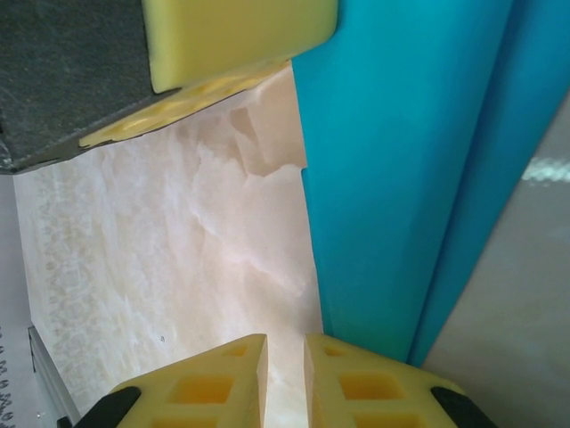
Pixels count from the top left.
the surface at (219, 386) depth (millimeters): 71
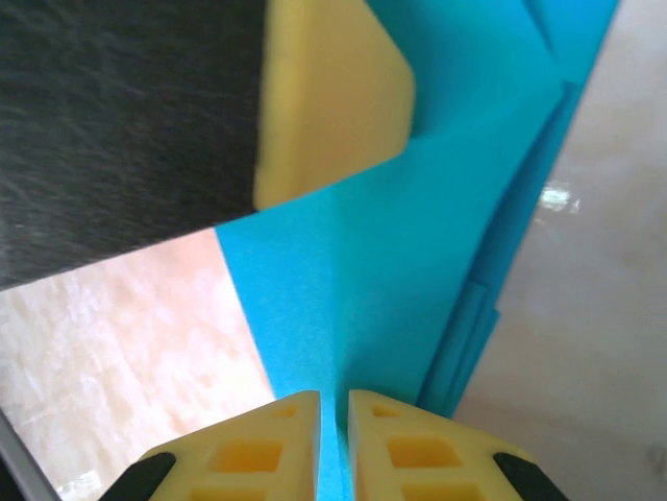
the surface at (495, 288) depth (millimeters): 79
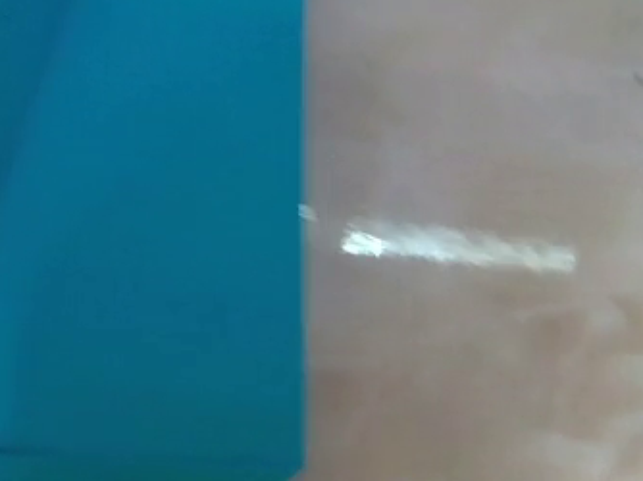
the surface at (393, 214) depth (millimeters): 110
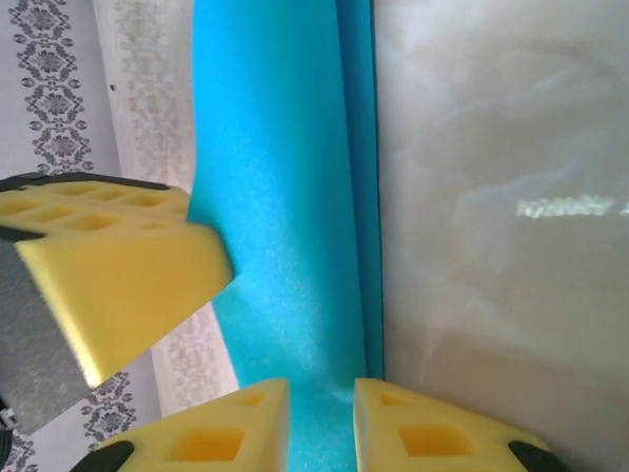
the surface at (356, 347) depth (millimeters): 95
